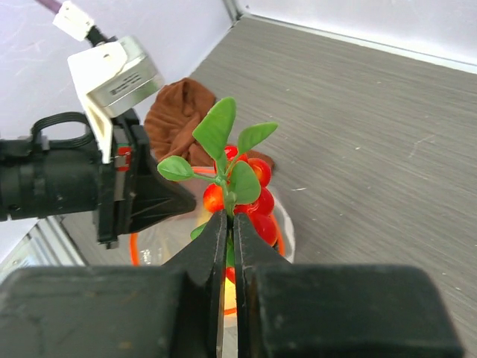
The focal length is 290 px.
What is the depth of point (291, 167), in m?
0.536
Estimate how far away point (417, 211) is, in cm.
42.8
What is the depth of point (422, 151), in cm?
46.3
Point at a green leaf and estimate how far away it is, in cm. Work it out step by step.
Location: (211, 133)
Opposite edges: (202, 120), (229, 131)
Apparent size = sqrt((229 - 202)^2 + (131 - 120)^2) = 29 px
Real size ≈ 1.3 cm
Distance = focal length * real size / apparent size = 290 * 1.3 / 29 = 13.0 cm
